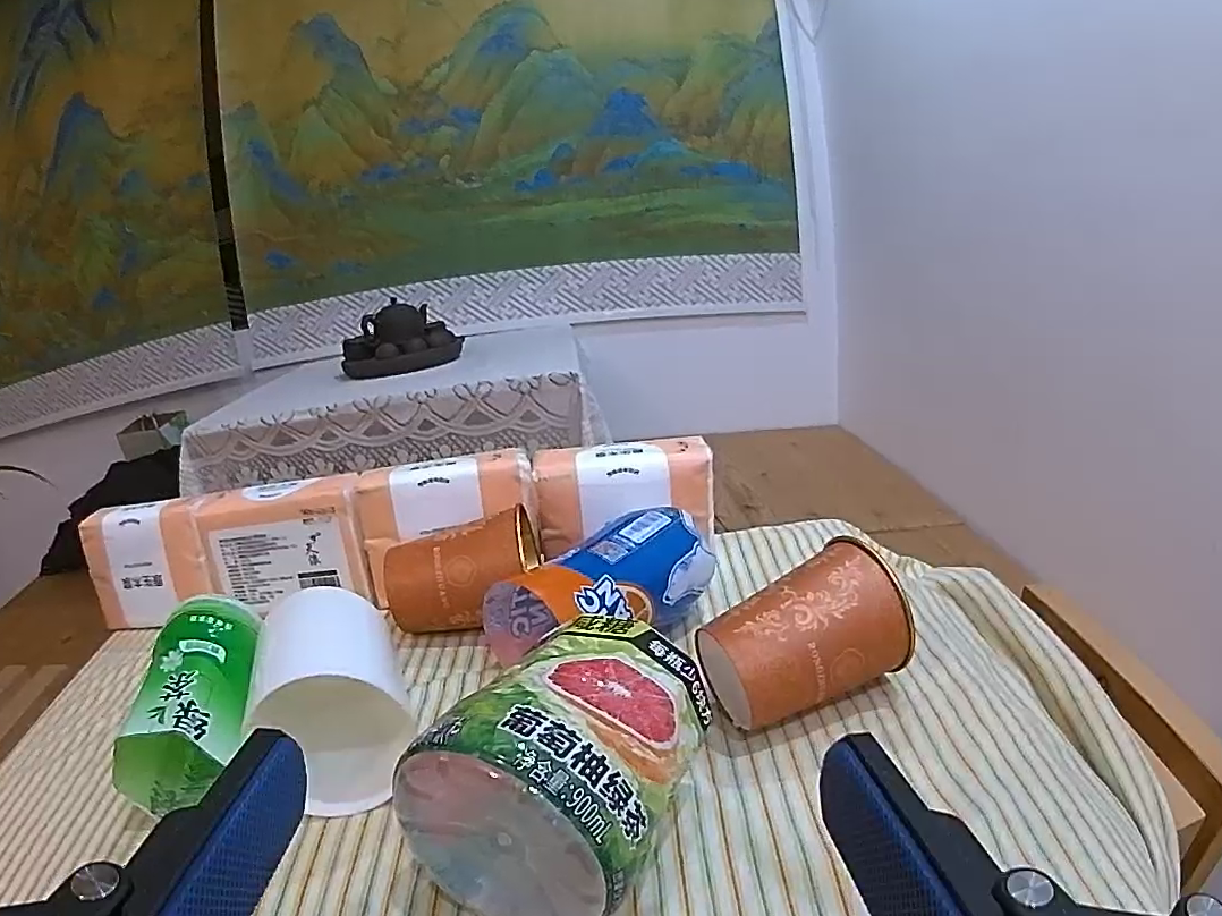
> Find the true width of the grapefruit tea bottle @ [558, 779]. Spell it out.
seven centimetres
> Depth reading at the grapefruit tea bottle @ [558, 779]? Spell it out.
nineteen centimetres
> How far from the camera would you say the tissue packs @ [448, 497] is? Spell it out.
forty-three centimetres
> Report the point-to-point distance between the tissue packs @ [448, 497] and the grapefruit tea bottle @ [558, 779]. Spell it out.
twenty-seven centimetres
